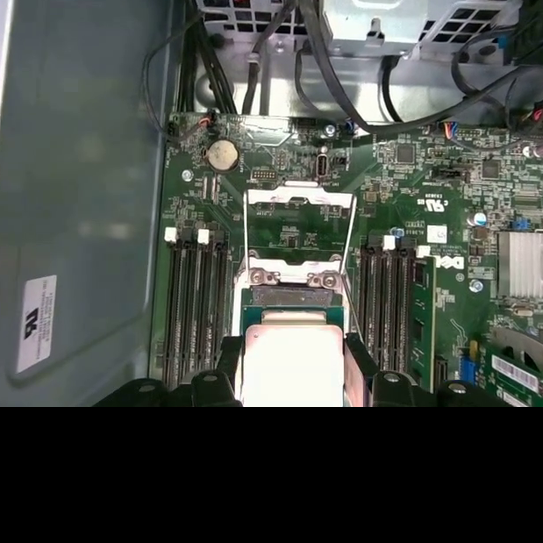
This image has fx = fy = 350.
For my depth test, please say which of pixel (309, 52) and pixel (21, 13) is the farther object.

Pixel (309, 52)

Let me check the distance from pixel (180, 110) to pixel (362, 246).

159 millimetres

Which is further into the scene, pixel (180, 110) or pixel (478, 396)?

Pixel (180, 110)

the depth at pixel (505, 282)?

222 millimetres

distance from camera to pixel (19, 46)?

95 millimetres

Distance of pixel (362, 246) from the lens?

227 millimetres

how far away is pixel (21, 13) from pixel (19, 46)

8 millimetres

